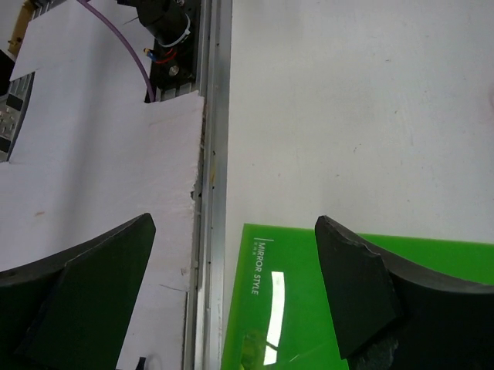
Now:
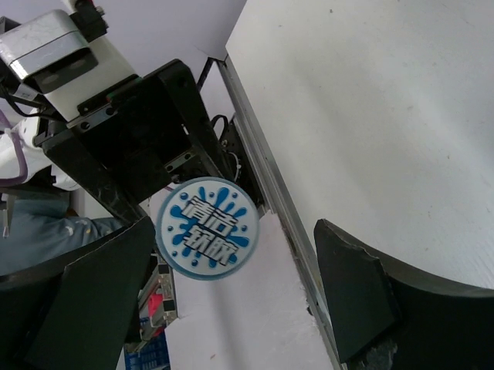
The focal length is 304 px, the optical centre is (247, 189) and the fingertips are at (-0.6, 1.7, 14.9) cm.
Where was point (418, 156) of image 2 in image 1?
[372, 102]
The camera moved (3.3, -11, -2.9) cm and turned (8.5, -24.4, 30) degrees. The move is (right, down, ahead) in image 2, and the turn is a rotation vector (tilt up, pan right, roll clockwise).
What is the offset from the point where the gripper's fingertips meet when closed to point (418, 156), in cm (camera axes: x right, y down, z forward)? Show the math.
In image 1: (372, 102)
Lens distortion: small
With the camera's turn undone = (372, 102) rotated by (-8.5, 24.4, -30) degrees = (476, 32)
Parallax in y = 32 - 156 = -124 px
Pixels from centre = 32 - 189 = -157 px
Depth = (focal length · move down - pixels from centre · move ahead) / parallax = (304 · (-11) - (-157) · (-2.9)) / (-124) = (-3344 - 455.3) / (-124) = -3799.3 / (-124) = 30.6 cm
Right of the camera ≈ 17.5 cm
Down from the camera ≈ -3.3 cm
Offset = (right, down, depth) - fingertips = (17.5, -3.3, 30.6) - (-0.6, 1.7, 14.9) = (18.1, -5.0, 15.7) cm
Between the fingers? no
